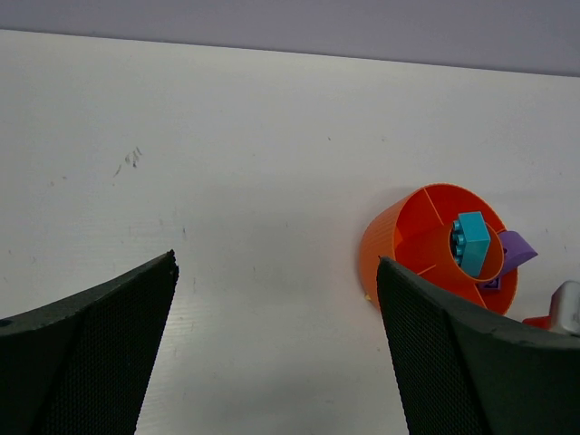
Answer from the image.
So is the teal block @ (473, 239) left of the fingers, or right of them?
right
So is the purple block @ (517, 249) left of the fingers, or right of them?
right
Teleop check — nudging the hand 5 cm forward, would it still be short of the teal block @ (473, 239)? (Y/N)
Y
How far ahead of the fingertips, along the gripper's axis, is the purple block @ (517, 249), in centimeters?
11.8
